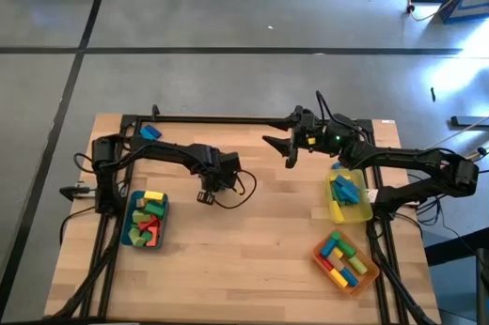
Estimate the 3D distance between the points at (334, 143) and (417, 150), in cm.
19.0
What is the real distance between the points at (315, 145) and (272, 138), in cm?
11.7
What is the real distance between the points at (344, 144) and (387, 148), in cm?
10.5
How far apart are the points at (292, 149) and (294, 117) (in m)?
0.110
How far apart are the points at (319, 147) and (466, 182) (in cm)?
33.7
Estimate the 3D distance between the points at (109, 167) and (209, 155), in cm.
25.9
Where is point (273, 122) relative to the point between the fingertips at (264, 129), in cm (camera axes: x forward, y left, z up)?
0.8, -2.4, 1.9
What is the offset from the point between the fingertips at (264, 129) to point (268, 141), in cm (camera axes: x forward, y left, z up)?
-1.1, -0.9, -3.5
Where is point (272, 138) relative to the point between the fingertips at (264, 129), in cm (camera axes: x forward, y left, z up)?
-2.3, -1.8, -2.8
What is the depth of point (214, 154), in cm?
87.5
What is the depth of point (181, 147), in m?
0.794
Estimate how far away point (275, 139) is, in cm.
80.0
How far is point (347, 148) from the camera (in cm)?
77.4
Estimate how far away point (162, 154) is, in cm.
74.5
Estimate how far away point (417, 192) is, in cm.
80.1
